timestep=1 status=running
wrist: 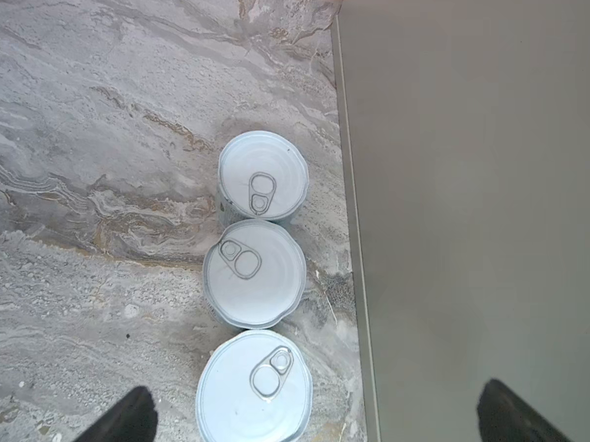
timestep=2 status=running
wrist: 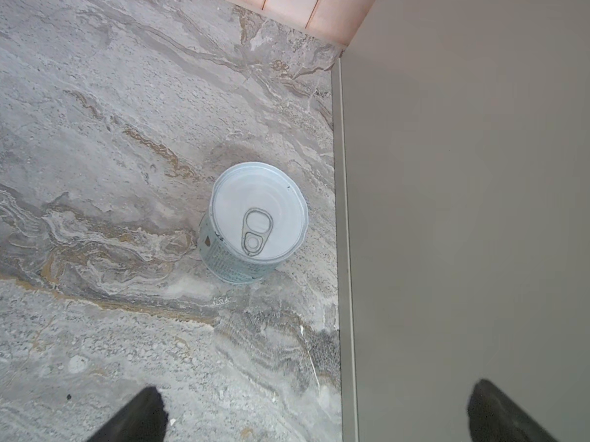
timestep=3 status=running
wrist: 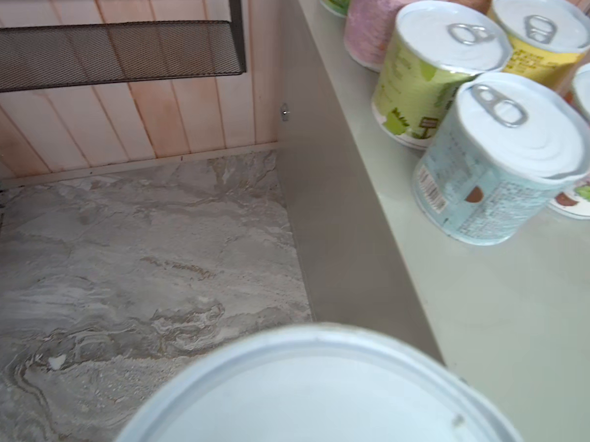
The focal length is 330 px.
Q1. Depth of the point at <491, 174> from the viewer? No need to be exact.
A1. 16 centimetres

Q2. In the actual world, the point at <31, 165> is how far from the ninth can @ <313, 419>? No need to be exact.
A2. 75 centimetres

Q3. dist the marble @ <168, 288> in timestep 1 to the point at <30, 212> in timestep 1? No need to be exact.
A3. 12 centimetres

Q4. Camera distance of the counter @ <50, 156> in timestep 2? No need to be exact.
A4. 26 centimetres

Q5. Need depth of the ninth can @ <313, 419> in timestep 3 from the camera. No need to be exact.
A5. 8 centimetres

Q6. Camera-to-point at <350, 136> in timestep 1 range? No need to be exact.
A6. 35 centimetres

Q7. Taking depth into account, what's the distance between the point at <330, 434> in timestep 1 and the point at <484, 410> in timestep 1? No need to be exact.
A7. 22 centimetres

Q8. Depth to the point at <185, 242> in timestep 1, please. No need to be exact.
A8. 30 centimetres

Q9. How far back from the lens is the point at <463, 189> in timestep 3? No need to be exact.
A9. 18 centimetres

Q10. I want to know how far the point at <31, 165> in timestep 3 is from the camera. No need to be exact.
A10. 63 centimetres

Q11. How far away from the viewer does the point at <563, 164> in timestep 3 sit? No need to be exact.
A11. 16 centimetres

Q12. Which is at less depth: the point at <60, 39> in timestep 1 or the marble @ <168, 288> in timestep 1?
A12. the marble @ <168, 288> in timestep 1

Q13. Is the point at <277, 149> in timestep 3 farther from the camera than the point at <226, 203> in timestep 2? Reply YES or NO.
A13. YES

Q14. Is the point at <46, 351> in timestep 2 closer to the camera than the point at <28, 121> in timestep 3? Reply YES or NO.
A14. YES

